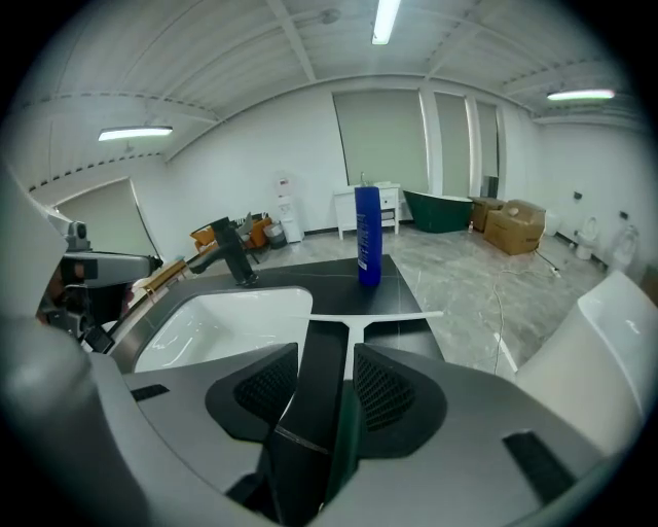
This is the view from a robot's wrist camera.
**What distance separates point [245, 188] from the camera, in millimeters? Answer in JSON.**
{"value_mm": 2644}

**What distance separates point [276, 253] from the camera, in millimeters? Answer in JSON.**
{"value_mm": 2555}

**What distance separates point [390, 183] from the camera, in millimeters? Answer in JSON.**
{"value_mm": 2407}

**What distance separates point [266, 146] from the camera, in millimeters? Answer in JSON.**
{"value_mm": 2235}

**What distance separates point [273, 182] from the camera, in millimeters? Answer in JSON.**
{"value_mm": 2397}

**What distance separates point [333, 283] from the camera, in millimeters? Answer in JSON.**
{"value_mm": 339}

